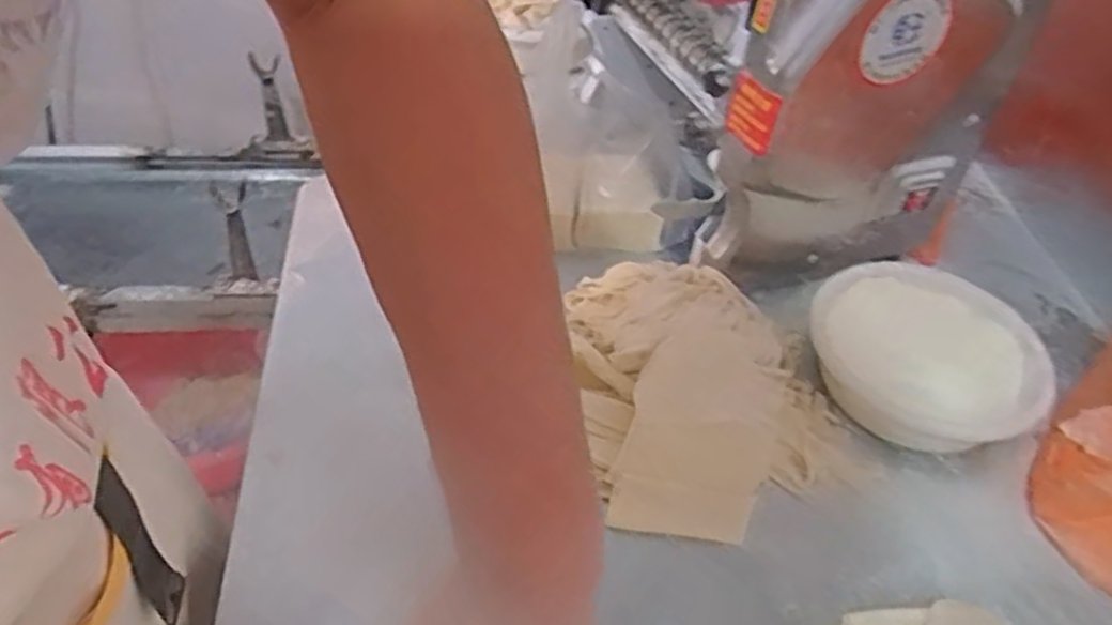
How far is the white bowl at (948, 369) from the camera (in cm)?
71.5
